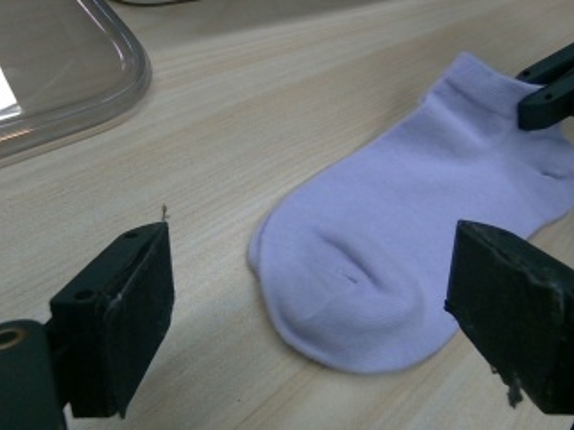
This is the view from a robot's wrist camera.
[request] From where this photo was taken, how far away is the sock near [422, 242]? In metres, please. Leave out the unit.
[reply] 0.174
[request] Say whether pixel [354, 341] sits closer to the lens than pixel [359, 128] does.
[reply] Yes
[request] Give me the depth of pixel [182, 368]. In metres, please. Leave out the unit.
[reply] 0.120
[request] Find the depth of pixel [214, 371]. In metres, please. Leave out the unit.
[reply] 0.122
